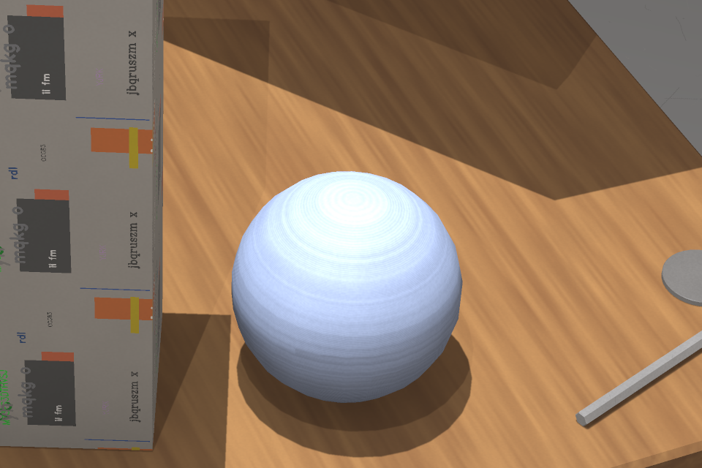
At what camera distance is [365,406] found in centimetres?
68.3

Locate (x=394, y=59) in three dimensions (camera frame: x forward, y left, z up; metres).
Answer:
(0.813, -0.015, 0.061)

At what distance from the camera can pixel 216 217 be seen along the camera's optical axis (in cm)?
74.4

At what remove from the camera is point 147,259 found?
24.25 inches

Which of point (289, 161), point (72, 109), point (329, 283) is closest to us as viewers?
point (72, 109)

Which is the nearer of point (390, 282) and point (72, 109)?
point (72, 109)

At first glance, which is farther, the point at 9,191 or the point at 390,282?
the point at 390,282

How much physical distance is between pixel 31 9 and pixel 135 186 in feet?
0.196

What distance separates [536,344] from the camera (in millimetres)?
707

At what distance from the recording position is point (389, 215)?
649 millimetres

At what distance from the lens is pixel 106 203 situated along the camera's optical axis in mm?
603

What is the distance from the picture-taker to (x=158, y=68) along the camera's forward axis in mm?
611

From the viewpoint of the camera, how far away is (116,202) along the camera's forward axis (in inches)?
23.74

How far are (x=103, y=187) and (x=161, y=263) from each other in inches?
3.36

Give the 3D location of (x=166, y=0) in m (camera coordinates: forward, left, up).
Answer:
(0.832, 0.066, 0.084)

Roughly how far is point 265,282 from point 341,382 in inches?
1.39

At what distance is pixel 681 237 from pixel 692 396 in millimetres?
73

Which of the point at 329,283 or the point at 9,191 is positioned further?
the point at 329,283

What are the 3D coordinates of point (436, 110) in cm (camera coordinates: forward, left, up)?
(79.2, -2.9, 4.2)

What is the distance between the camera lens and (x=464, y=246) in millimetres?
740

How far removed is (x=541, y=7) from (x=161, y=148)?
23.0 centimetres

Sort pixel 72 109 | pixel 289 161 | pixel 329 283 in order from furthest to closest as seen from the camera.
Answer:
pixel 289 161
pixel 329 283
pixel 72 109

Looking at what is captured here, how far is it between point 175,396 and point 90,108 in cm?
12.7
